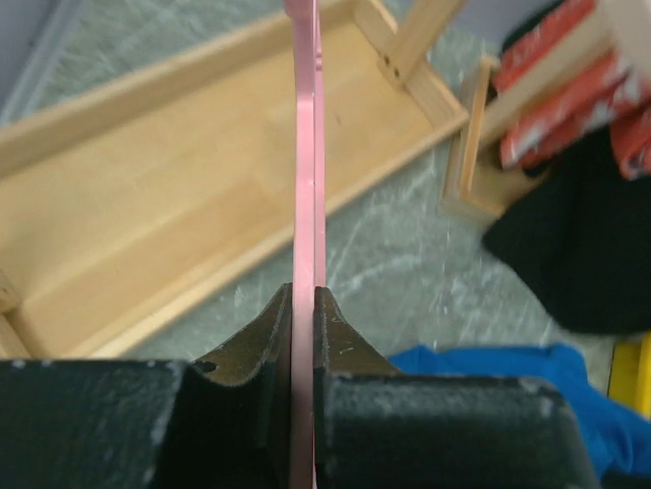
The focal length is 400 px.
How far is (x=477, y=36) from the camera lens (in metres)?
0.633

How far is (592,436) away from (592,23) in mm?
417

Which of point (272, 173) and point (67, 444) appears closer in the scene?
point (67, 444)

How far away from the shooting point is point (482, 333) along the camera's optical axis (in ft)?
1.648

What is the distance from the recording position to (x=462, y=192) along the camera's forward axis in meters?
0.484

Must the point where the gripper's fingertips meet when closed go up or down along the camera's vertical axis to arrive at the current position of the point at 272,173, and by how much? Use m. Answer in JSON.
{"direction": "up", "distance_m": 0.105}

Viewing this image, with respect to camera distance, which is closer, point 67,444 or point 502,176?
point 67,444

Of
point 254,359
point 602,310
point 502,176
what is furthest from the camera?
point 502,176

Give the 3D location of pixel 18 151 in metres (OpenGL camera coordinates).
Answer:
(-0.295, 0.093, -0.381)

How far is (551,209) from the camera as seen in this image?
1.581 feet

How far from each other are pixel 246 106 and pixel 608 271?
1.485 feet

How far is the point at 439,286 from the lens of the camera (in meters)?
0.503

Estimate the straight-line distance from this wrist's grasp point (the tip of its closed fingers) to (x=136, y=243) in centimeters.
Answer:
32.6

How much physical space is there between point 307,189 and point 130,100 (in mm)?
374

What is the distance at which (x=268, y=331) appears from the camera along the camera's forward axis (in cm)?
9.7

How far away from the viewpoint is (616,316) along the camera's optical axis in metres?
0.450

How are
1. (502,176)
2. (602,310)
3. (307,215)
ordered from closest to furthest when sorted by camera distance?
(307,215) < (602,310) < (502,176)

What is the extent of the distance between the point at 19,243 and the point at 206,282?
0.191 m

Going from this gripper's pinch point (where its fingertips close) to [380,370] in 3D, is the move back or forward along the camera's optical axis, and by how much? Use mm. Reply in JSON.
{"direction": "back", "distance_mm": 74}

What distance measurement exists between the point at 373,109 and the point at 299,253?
0.454 meters

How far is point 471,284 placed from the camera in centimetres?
51.6

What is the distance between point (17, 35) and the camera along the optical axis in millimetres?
451

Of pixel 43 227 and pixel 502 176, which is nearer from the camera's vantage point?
pixel 43 227

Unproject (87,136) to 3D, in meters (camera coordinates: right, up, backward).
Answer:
(-0.253, 0.119, -0.422)

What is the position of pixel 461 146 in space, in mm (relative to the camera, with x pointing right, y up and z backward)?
(179, 132, -519)

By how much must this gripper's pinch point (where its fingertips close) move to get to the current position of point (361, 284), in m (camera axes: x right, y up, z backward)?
(0.051, -0.027, -0.326)

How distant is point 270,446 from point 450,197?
48.3cm
